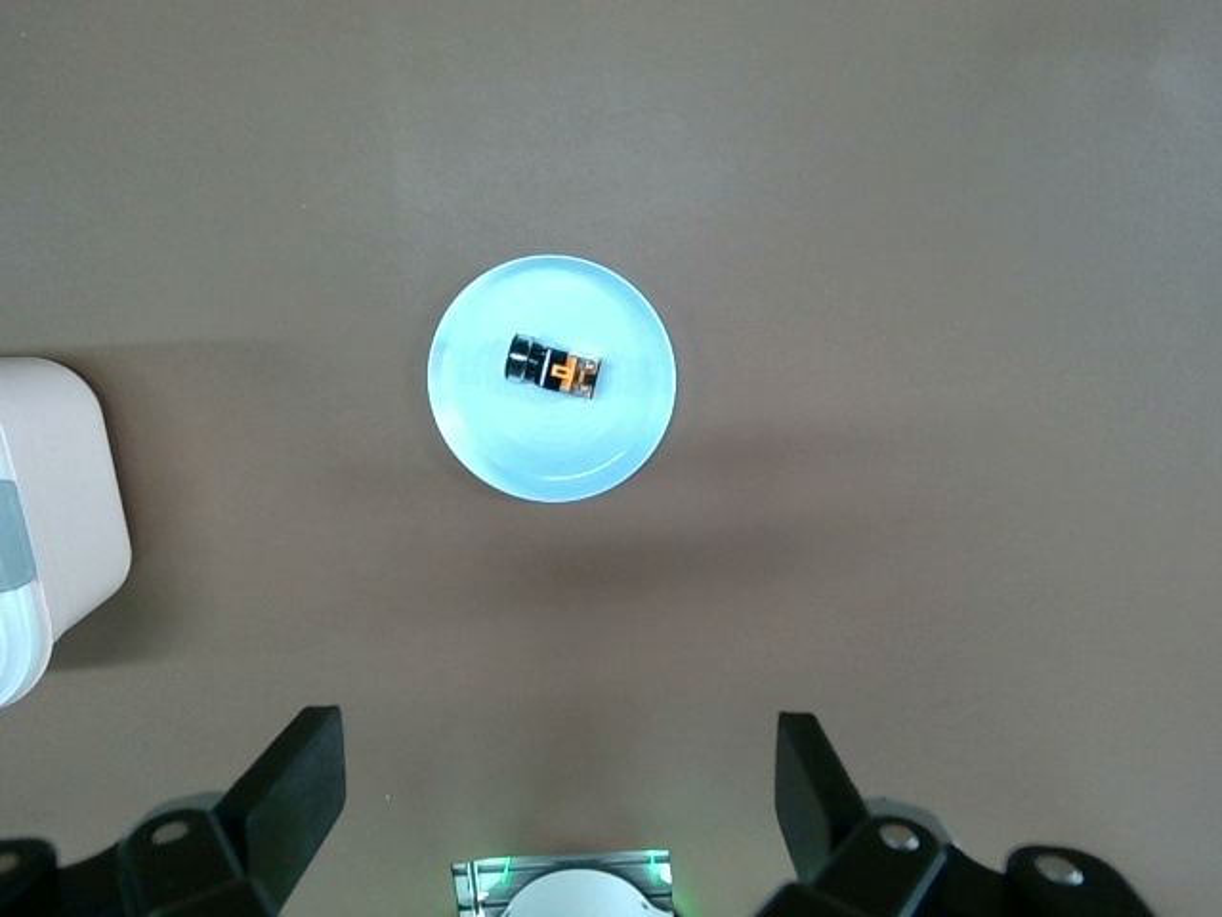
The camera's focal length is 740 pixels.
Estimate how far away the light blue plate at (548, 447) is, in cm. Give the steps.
True size ≈ 18.4 cm
Edge pixels: (428, 379), (674, 379)
Size in the image = 674 − 428 = 246 px
Depth = focal length × true size ÷ size in the image = 740 × 18.4 ÷ 246 = 55.3 cm
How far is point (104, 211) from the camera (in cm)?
53.3
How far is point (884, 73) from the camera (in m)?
0.53
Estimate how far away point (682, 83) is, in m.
0.52
